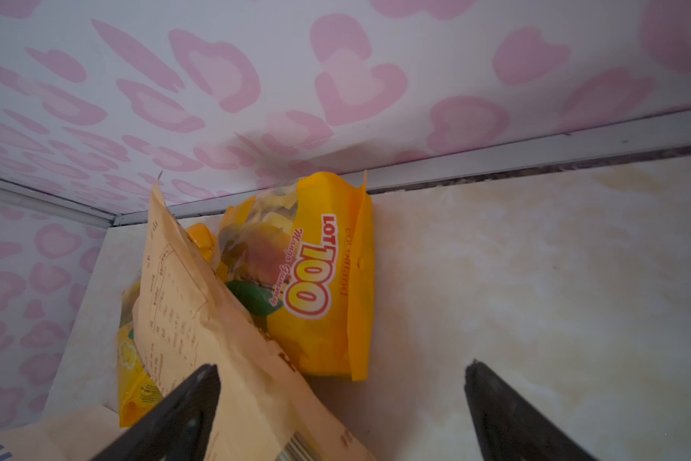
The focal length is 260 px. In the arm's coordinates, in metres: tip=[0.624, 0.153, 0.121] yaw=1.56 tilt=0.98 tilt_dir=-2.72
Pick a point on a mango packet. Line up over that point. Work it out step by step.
Mango packet: at (324, 279)
Where the gripper would land: (417, 362)
Offset right in the picture ≈ -0.038 m
Offset up in the picture ≈ 0.047 m
Picture right, in the arm's axes = (cos(yaw), sin(yaw)) = (cos(1.56), sin(1.56)) = (0.011, 1.000)
Picture up, in the arm's axes = (-sin(yaw), cos(yaw)) = (-1.000, 0.011)
Move = offset right × picture right + offset up × picture up = -0.038 × (0.011, 1.000) + 0.047 × (-1.000, 0.011) = (-0.047, -0.037) m
New position = tip + move = (0.624, 0.153) + (-0.047, -0.037) = (0.577, 0.116) m
Distance to move = √((-0.047)² + (-0.037)²) = 0.060 m
Lined up already (within 0.02 m)? 0.060 ≥ 0.02, so no
